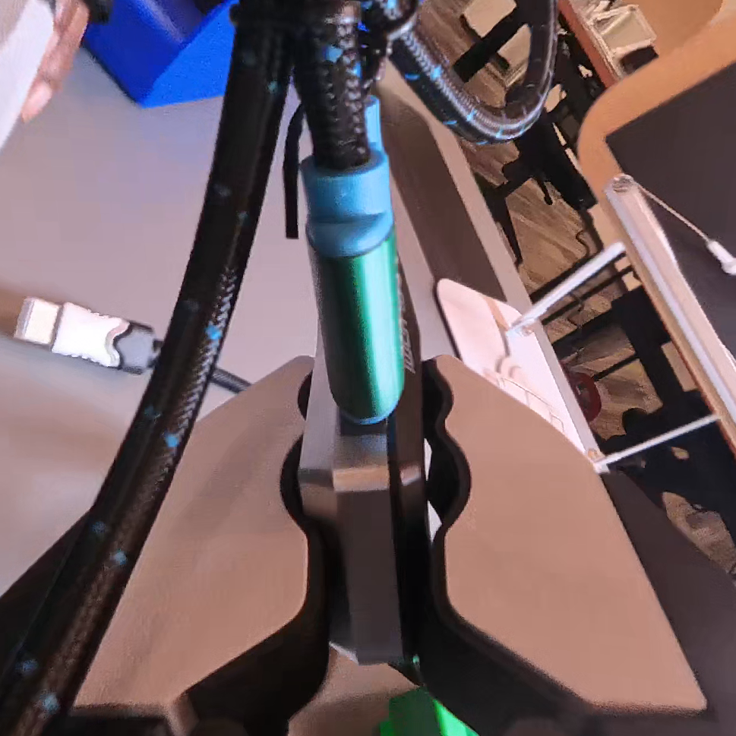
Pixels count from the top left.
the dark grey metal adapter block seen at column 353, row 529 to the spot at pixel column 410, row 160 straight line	0.588 m.
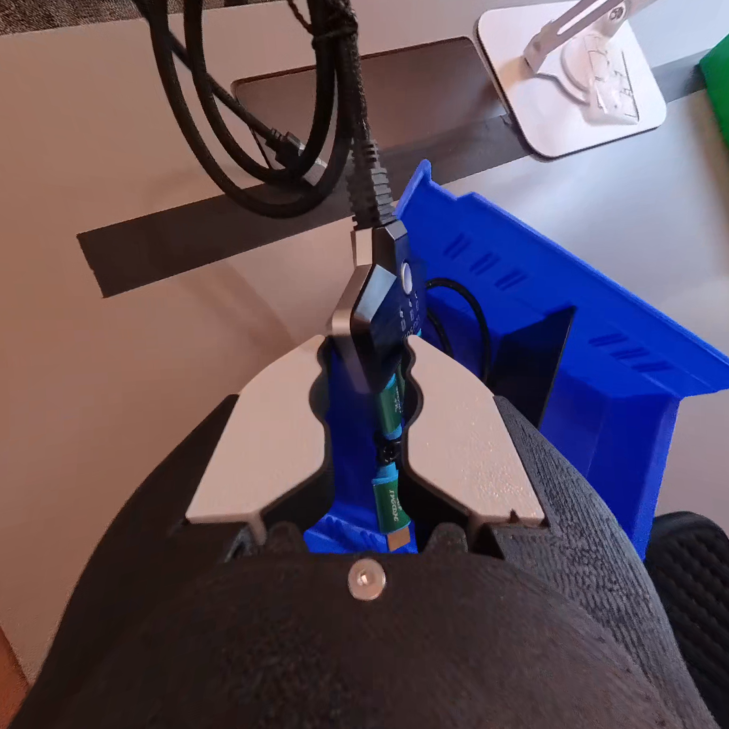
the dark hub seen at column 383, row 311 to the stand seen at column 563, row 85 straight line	0.408 m.
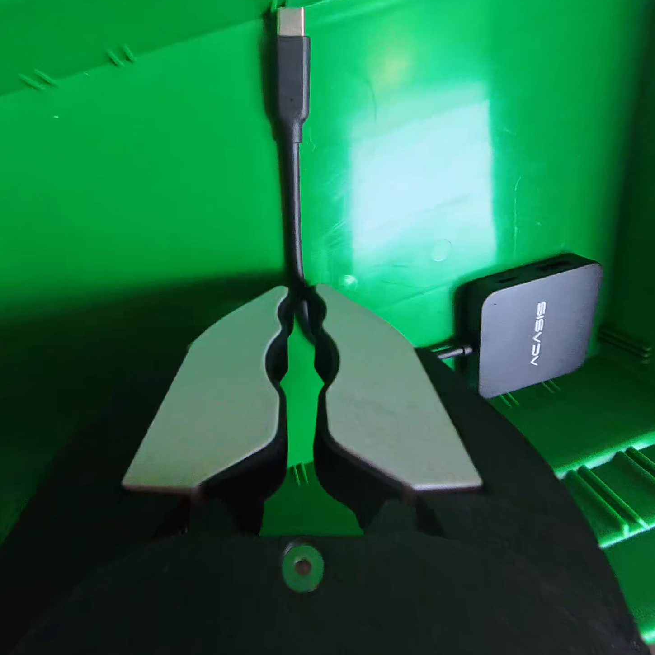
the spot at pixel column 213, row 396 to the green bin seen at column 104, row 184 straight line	0.085 m.
